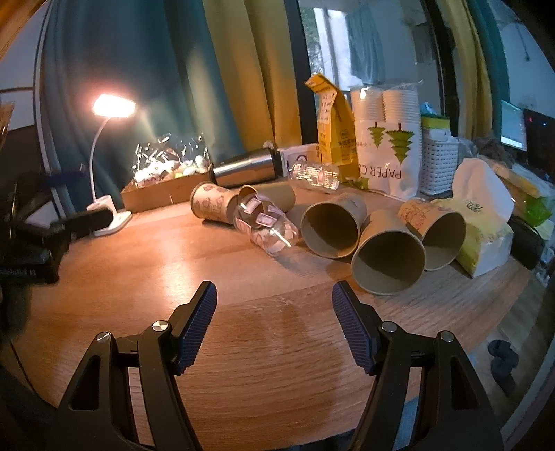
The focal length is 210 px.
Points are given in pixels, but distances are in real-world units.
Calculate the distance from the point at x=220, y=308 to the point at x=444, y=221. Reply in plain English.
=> Roughly 0.291 m.
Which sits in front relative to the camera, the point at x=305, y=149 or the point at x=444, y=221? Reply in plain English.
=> That's the point at x=444, y=221.
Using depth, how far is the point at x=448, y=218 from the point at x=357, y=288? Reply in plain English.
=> Around 0.148 m.
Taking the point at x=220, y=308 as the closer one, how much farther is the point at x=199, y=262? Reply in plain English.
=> It's 0.077 m farther away.
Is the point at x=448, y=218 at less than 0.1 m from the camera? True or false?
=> false
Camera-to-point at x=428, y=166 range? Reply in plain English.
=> 0.328 m from the camera.
